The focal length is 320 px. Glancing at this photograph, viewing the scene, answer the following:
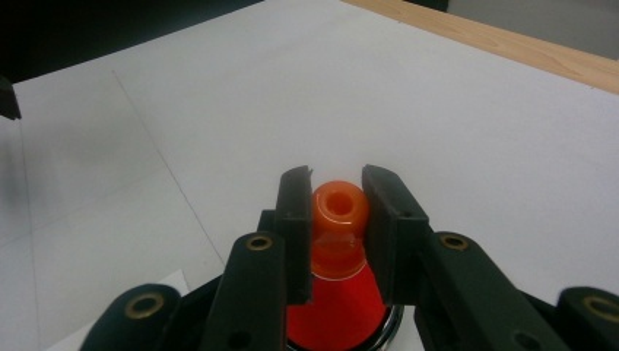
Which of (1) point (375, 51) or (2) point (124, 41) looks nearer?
(1) point (375, 51)

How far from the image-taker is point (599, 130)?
0.215m

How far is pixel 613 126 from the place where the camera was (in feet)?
0.710

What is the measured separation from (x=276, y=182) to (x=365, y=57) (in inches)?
6.97

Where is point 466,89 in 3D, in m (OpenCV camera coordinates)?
(0.131, -0.071, 0.262)

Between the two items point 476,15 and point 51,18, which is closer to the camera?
point 51,18

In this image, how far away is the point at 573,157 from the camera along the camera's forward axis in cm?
20.2

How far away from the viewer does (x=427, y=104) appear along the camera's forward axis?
0.254m

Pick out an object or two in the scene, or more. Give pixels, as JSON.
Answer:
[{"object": "red bottle", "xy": [337, 220]}]

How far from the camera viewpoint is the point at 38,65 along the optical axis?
1.228 feet

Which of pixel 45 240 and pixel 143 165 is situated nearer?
pixel 45 240

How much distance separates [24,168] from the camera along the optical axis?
0.250m

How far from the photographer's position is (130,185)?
225mm

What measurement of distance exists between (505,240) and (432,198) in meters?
0.043

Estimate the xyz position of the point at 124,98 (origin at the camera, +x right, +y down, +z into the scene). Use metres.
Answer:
(-0.180, -0.075, 0.309)

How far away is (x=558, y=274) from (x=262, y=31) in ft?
1.196

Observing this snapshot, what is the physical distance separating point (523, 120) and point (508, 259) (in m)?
0.122

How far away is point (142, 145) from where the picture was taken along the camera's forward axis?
0.838 feet
